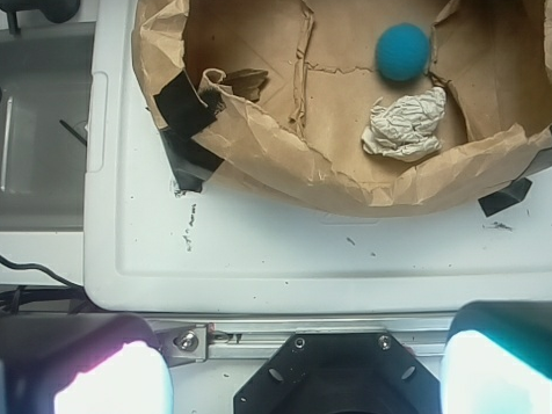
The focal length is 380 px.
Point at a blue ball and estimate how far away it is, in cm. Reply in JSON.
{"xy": [402, 51], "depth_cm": 27.3}
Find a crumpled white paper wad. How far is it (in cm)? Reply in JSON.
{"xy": [405, 124], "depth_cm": 26.4}
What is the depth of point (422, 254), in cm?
28.4
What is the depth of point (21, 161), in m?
0.316
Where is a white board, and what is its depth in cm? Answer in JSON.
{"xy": [343, 258], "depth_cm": 28.4}
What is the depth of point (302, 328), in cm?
28.0
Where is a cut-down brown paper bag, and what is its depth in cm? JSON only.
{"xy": [284, 158], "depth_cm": 17.3}
